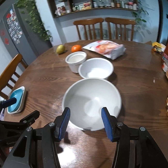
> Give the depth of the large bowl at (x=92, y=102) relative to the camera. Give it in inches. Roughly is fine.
9
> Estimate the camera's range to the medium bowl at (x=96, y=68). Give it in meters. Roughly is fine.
0.31
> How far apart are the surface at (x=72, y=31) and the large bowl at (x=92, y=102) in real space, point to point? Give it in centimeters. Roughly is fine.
145
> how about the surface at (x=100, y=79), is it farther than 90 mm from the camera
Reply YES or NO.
YES.
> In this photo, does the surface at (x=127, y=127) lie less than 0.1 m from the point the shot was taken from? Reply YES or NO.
YES.
